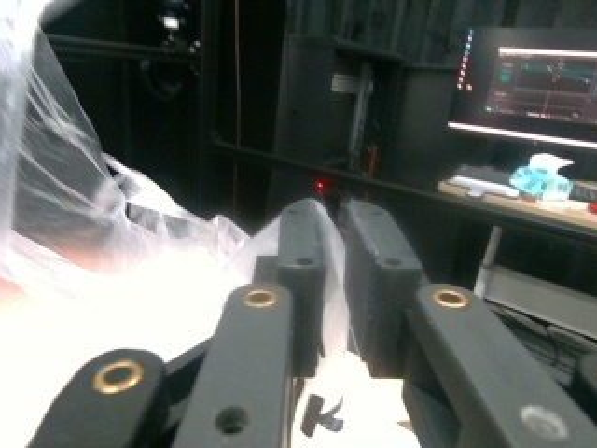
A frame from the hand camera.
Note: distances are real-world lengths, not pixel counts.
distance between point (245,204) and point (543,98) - 43.1in.
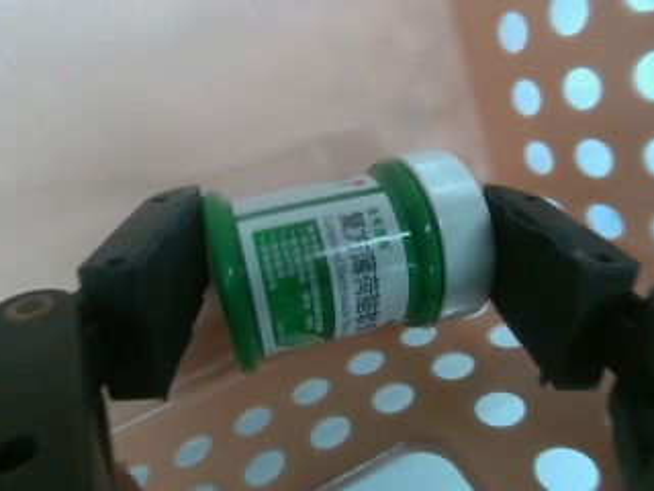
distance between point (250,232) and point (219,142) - 1.4in.
